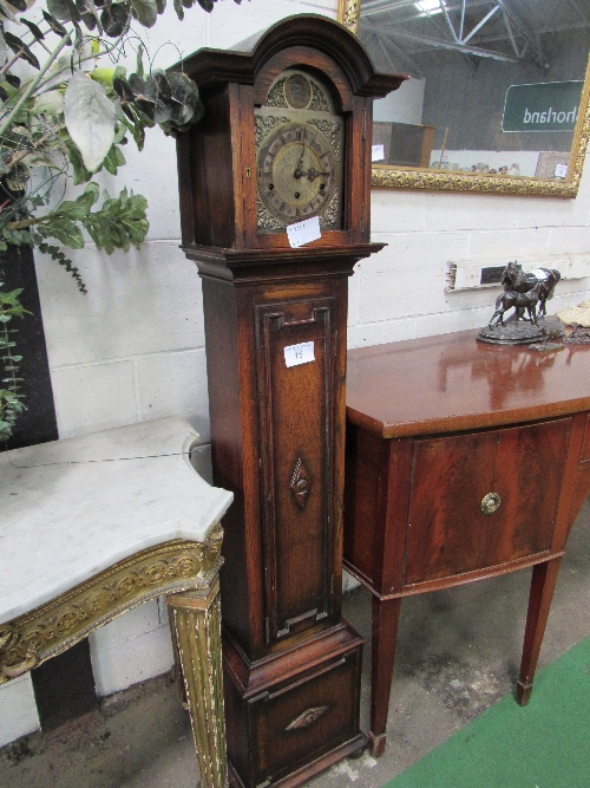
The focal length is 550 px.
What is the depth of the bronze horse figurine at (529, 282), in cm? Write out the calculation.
Endpoints: (502, 272), (553, 293)
Real size ≈ 15.7 cm
Size in the image = √((553 - 502)² + (293 - 272)²) = 55 px
Depth = focal length × real size / size in the image = 550 × 15.7 / 55 = 157.0 cm
